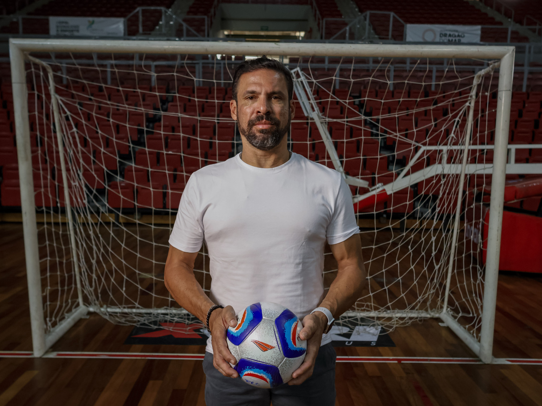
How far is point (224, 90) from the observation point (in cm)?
759

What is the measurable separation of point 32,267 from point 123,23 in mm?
8498

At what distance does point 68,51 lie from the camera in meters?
2.21

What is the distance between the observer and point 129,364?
90.2 inches

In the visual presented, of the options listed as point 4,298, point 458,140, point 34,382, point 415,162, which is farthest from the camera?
point 458,140

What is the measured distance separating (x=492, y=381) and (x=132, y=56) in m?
9.26

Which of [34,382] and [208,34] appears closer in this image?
[34,382]

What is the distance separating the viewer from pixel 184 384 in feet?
6.88

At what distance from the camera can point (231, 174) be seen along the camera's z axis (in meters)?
1.13

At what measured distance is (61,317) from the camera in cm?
290

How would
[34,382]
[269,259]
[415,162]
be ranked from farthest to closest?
[415,162], [34,382], [269,259]

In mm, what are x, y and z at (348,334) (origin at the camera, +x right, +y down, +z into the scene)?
(535, 911, 2718)

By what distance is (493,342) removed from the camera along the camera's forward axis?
2.61m

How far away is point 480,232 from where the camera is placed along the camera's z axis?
11.4ft

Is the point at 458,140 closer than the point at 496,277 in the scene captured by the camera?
No

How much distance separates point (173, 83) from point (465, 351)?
24.8 ft

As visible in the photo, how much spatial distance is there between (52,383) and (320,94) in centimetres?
618

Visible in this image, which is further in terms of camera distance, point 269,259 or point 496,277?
point 496,277

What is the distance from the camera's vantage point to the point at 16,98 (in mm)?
2173

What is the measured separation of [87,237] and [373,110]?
210 inches

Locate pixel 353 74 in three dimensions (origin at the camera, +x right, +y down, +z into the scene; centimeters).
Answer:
(175, -273, 832)

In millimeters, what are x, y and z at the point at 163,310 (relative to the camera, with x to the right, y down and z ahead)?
(-819, 819, 2970)

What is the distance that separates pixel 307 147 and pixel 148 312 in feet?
12.7
